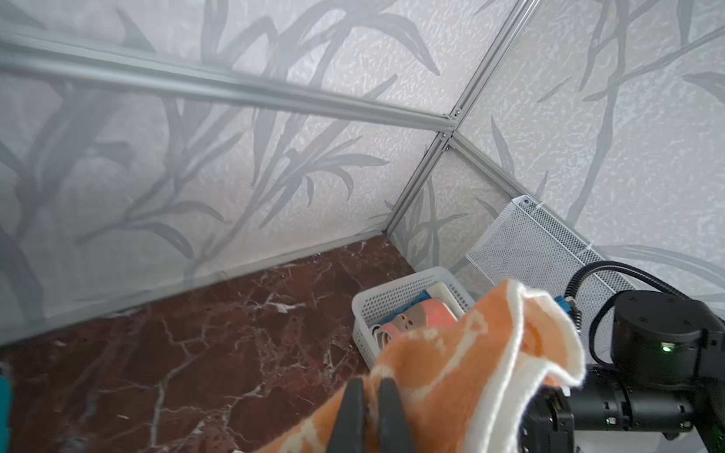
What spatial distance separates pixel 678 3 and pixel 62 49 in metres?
0.875

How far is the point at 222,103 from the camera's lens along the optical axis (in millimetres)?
421

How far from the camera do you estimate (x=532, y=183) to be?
2.264 ft

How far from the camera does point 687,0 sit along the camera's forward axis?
0.480 m

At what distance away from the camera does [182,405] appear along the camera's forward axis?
45.5 centimetres

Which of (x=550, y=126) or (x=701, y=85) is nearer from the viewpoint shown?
(x=701, y=85)

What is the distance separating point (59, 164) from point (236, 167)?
8.10 inches

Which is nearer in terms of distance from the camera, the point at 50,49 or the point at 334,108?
the point at 50,49

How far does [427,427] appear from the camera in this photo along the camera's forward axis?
0.264ft

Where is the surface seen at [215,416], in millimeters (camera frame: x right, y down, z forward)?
(-225, 274, 461)

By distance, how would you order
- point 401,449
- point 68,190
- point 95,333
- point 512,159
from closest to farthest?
point 401,449, point 68,190, point 95,333, point 512,159

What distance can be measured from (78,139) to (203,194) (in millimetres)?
170

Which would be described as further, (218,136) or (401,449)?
(218,136)

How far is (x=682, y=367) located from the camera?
0.759 ft

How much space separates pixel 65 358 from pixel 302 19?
0.561 meters

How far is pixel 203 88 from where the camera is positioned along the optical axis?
0.367 m

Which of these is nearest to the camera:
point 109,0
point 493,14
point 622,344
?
point 622,344

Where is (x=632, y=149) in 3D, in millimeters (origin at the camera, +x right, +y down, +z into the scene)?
(536, -142, 556)

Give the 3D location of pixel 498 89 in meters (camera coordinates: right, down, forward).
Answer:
(0.335, -0.315, 0.710)

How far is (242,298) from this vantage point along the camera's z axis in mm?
613

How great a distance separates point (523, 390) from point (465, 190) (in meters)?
0.789

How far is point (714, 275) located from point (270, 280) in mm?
864

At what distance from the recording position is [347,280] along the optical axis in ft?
2.518
